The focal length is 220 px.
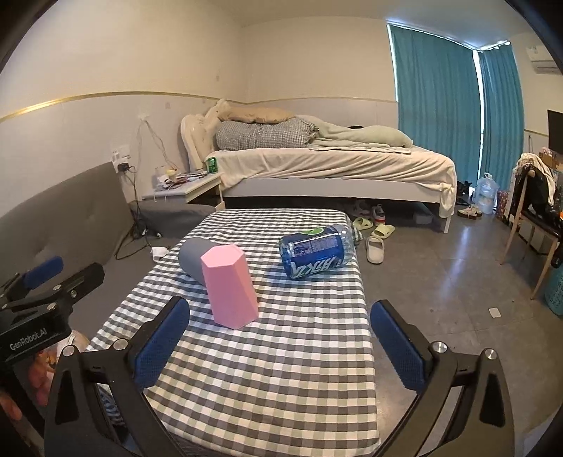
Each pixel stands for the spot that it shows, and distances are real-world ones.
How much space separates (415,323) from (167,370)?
0.958 m

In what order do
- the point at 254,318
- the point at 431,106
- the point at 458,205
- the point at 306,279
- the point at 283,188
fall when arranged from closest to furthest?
1. the point at 254,318
2. the point at 306,279
3. the point at 283,188
4. the point at 458,205
5. the point at 431,106

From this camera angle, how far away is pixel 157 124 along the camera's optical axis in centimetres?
126.1

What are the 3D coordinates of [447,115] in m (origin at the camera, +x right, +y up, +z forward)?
(2.375, 1.661, 2.124)

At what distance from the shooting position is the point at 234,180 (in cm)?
161.4

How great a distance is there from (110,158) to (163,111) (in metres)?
0.614

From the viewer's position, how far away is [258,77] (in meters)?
2.520

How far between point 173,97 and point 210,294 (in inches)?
70.27

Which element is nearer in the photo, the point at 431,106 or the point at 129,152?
the point at 129,152

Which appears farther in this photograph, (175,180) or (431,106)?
(431,106)

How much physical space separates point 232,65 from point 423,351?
10.217 feet

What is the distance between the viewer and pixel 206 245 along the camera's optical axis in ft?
1.078

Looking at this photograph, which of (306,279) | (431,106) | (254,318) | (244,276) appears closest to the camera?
(244,276)

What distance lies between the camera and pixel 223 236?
1.654ft

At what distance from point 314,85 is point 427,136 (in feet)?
5.642

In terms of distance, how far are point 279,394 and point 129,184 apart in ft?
4.515

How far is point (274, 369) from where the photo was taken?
20.2 cm

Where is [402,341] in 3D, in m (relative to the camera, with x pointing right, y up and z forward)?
(0.049, -0.046, 0.070)

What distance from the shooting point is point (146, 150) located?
120.7 centimetres

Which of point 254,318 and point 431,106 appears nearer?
point 254,318

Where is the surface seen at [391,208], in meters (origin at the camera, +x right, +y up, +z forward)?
(0.985, 0.186, 1.778)

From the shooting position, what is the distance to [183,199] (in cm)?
116.6

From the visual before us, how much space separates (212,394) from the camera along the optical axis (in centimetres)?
17.0
